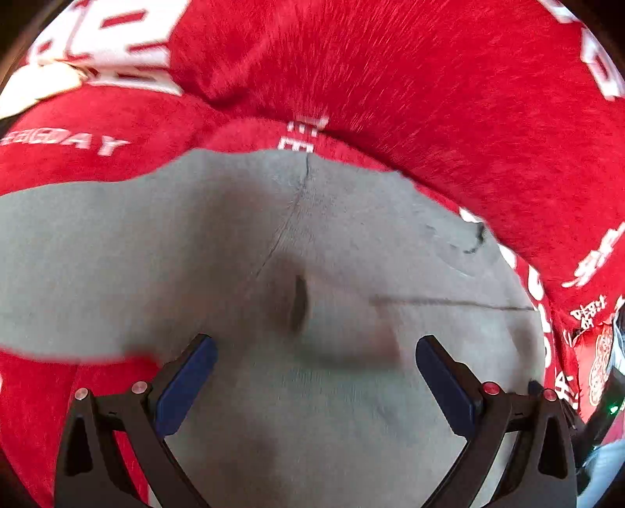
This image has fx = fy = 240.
How far does the camera sit from the red printed cover seen at (390, 78)? [inches]
Approx. 5.4 inches.
Could you estimate how much farther the spot at (364, 80) is from the camera than the spot at (440, 450)? [inches]
Approx. 1.5 inches.
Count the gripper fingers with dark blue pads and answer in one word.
Two
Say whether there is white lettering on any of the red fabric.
Yes, there is.
The spot at (372, 189) is less than 10 inches from camera, true? (Y/N)
Y.
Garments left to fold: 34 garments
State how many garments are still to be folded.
34 garments
Based on this photo, what's the distance between the red printed cover seen at (390, 78) and the spot at (440, 450)? [inches]
Approx. 10.5 inches.
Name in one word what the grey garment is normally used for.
Wearing
